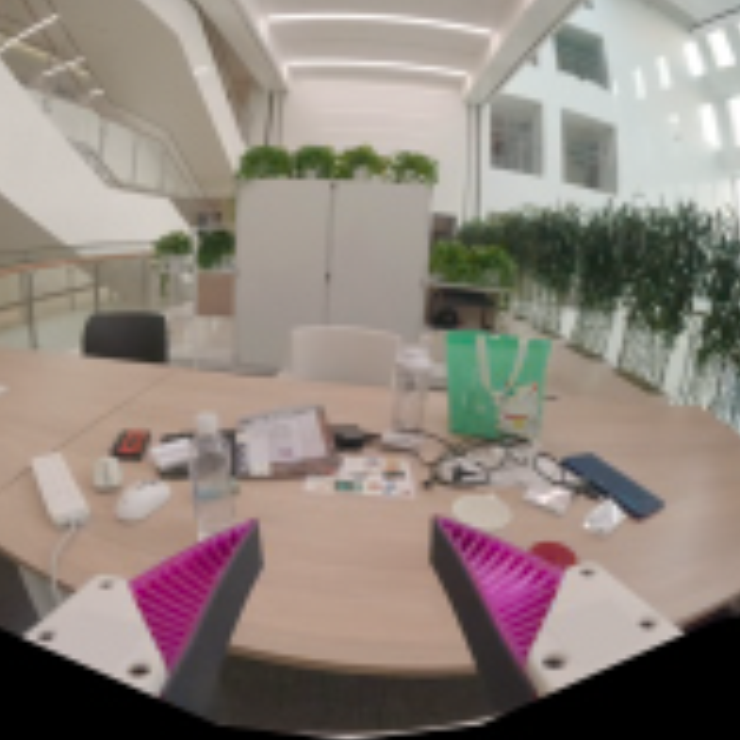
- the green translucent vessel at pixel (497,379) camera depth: 0.980 m
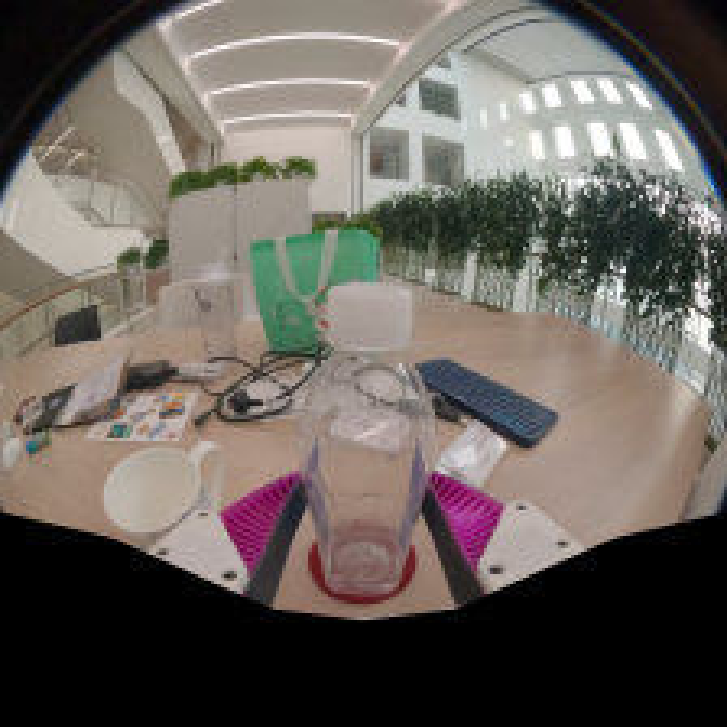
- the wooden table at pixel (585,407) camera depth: 0.398 m
